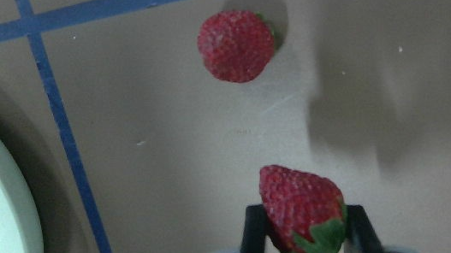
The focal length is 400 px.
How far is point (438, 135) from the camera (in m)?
0.16
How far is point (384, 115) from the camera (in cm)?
16.8
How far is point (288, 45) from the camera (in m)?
0.17
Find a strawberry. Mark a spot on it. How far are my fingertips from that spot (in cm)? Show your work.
Where the fingertips would meet: pixel (305, 230), depth: about 16.0 cm
Strawberry: pixel (305, 206), depth: about 14.1 cm
Ahead = object depth - fingertip depth = 14.1 - 16.0 = -1.9 cm
Right of the fingertips: about -0.2 cm
Down from the fingertips: about -1.6 cm
Straight-line distance = sqrt(ahead^2 + right^2 + down^2) = sqrt((-1.9)^2 + (-0.2)^2 + (-1.6)^2) = 2.5 cm
